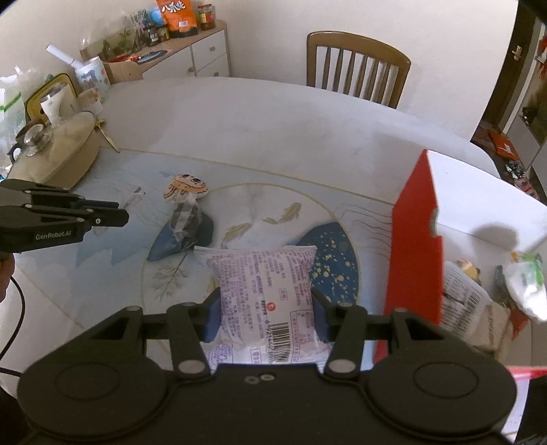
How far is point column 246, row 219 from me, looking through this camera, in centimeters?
30.5 centimeters.
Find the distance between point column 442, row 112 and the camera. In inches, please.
34.7 inches.
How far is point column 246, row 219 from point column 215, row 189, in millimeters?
67 millimeters.
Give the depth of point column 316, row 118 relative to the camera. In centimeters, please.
42.1 centimeters.
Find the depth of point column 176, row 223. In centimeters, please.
25.4 centimeters.
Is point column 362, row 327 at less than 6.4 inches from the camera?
Yes.
